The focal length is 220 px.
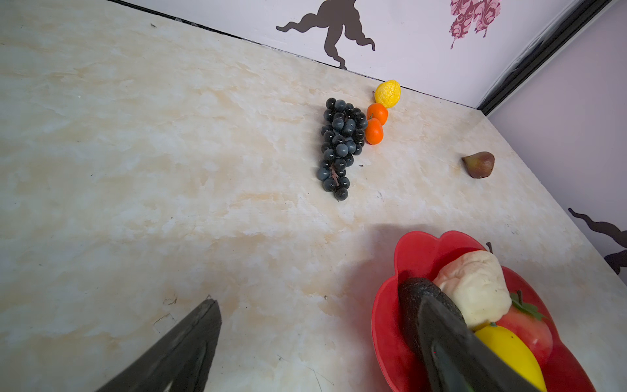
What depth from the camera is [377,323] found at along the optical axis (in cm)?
18.6

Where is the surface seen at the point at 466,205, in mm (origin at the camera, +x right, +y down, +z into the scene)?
(280, 31, 409)

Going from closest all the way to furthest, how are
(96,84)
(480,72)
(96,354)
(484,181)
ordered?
(96,354) → (96,84) → (484,181) → (480,72)

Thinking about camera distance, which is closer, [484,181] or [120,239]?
[120,239]

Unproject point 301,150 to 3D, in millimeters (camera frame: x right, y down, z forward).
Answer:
(-22, -54, 337)

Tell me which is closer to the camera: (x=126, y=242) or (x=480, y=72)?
(x=126, y=242)

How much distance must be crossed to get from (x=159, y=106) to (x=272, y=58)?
25.0 cm

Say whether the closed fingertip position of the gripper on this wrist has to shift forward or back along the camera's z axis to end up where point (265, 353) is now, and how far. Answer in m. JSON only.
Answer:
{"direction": "forward", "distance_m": 0.094}

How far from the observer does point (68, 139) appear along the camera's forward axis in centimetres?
22.7

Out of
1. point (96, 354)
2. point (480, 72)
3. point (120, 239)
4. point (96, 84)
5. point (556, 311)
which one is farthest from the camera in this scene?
point (480, 72)

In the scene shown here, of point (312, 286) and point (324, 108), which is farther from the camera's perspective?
point (324, 108)

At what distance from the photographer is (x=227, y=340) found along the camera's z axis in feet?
0.61

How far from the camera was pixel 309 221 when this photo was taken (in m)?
0.28

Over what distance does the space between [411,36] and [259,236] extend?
605mm

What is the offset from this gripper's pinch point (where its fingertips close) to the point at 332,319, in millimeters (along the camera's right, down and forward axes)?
(17, 74, 127)

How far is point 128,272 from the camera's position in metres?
0.19

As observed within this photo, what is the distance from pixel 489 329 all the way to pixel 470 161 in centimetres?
35.2

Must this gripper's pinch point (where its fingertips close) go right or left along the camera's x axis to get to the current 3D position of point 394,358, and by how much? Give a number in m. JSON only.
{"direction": "right", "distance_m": 0.073}

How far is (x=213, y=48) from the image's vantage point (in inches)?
15.77

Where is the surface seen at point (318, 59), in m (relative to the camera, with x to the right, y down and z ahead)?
(0.007, -0.301, 0.550)

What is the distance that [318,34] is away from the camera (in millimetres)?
511

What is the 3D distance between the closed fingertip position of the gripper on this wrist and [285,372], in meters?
0.14

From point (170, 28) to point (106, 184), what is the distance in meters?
0.32

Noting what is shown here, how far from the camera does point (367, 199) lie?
330mm

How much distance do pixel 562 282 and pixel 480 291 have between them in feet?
1.03

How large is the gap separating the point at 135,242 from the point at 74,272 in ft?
0.14

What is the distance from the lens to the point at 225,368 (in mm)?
175
